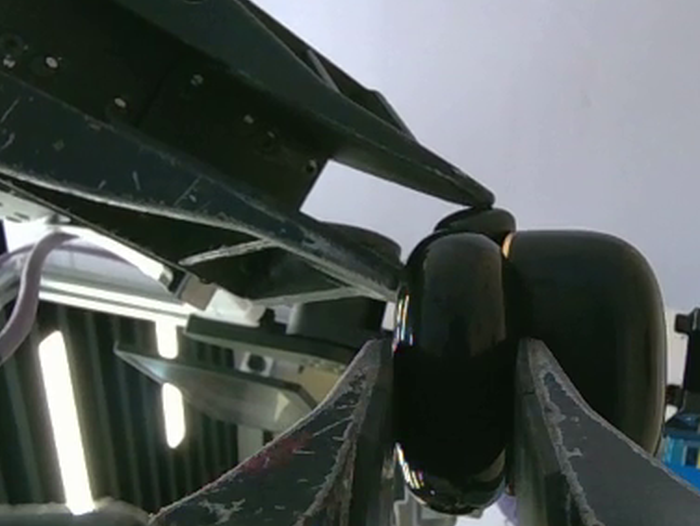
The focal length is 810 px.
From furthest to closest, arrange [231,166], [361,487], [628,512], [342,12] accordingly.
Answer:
1. [342,12]
2. [231,166]
3. [361,487]
4. [628,512]

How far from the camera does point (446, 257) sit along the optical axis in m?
0.140

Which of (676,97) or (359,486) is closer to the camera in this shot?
(359,486)

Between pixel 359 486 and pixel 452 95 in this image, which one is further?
pixel 452 95

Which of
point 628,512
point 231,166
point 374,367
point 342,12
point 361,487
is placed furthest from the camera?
point 342,12

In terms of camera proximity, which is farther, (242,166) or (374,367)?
(242,166)

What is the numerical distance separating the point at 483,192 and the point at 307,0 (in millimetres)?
671

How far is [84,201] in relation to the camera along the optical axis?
0.652 feet

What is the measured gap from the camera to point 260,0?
0.809 m

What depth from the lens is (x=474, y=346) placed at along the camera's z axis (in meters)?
0.134

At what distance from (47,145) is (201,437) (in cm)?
441.4

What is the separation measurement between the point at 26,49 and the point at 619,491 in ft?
0.558

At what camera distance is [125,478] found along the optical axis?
151.58 inches

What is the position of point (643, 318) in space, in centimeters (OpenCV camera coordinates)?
(5.9, 1.1, 15.4)

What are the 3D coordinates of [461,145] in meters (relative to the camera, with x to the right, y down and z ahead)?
(0.116, -0.120, 0.816)

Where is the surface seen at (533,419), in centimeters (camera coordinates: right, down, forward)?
(2.5, 2.1, 10.8)

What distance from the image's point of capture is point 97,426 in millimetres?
3555

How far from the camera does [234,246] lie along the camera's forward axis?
0.206 meters

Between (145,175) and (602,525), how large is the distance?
5.38 inches

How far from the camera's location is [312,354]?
52.0 centimetres

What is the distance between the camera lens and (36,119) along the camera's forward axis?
0.599ft

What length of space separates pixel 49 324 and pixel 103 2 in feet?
10.223

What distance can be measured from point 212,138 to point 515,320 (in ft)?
0.350
